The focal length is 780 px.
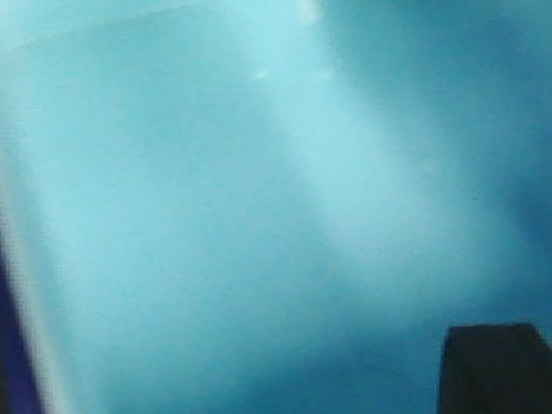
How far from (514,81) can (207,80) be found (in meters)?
0.141

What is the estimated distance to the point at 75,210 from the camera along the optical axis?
30.8 centimetres

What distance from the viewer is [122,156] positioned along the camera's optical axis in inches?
12.38

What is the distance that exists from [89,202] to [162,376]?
0.075m

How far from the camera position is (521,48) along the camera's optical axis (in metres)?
0.373

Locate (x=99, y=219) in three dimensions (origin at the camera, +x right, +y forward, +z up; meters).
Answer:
(-0.070, 0.306, -0.005)

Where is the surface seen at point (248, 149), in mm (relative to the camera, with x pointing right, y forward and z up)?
(-11, 318, 23)

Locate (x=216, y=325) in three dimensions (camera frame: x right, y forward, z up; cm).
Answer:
(-2.2, 29.5, -4.4)

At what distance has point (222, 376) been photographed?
288 millimetres

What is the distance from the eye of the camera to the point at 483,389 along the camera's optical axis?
9.6cm

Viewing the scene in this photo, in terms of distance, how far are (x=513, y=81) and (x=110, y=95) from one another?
18.1cm

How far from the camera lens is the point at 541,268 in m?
0.327

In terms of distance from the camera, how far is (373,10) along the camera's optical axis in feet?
1.199

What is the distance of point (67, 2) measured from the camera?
31.7cm

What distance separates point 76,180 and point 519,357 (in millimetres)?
241

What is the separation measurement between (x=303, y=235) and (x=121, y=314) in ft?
0.254

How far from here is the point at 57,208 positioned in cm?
30.8
